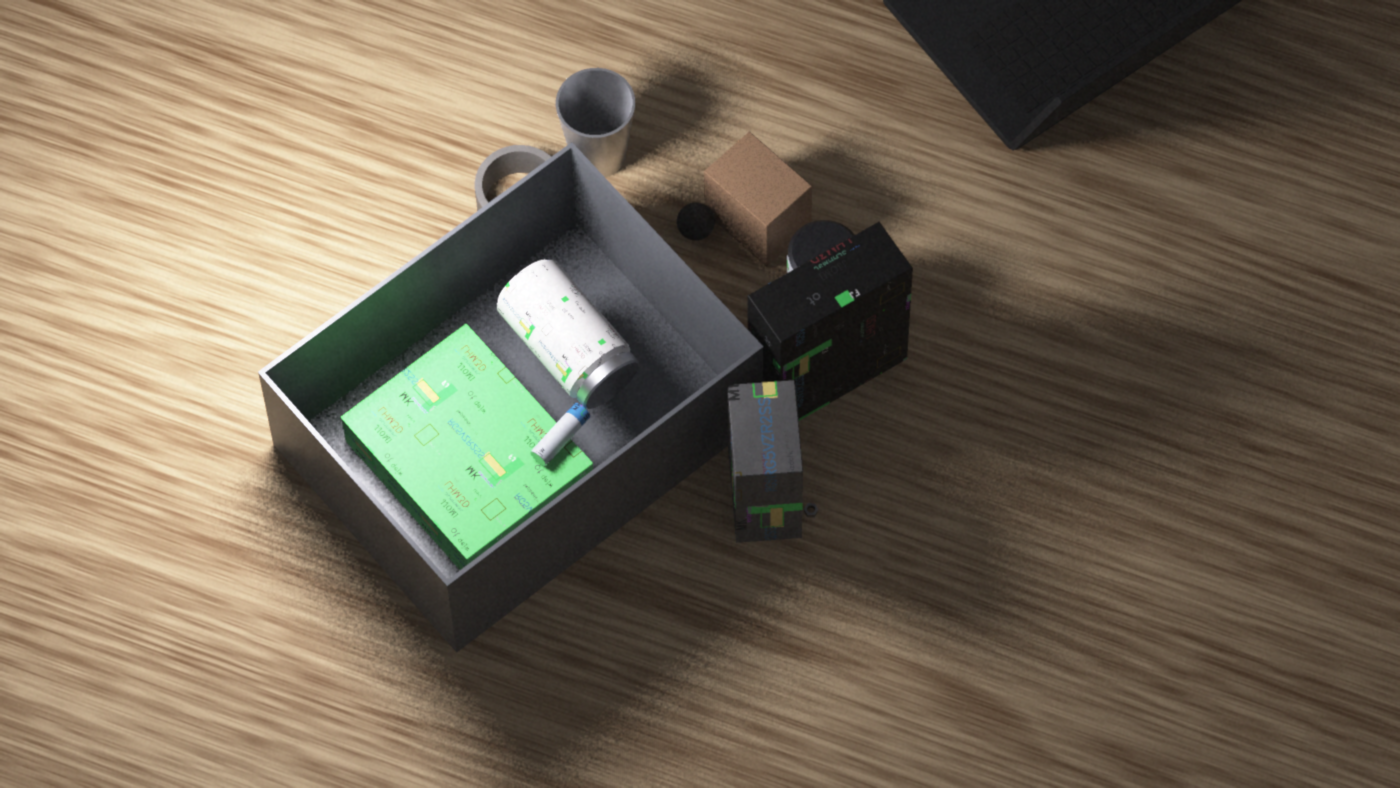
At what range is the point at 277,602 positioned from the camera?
5.014m

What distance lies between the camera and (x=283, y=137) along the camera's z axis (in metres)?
5.240

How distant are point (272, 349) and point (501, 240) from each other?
26.5 centimetres

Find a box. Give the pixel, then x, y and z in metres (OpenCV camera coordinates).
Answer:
(835,319), at (0.134, -0.074, 4.930)

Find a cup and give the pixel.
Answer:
(597, 116)

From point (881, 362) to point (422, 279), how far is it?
1.561 feet

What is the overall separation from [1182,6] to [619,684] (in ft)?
3.170

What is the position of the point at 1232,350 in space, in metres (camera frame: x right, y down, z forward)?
(0.546, -0.045, 5.123)

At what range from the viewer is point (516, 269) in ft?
16.955

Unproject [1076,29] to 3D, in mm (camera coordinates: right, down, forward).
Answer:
(397, -385, 5271)

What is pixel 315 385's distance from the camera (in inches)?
198.48

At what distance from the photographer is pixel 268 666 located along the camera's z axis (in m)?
4.984

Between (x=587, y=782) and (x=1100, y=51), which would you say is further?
(x=1100, y=51)

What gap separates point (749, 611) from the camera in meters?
5.004

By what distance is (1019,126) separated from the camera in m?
5.224

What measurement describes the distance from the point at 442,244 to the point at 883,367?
474 millimetres

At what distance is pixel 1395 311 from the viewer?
514.0 cm
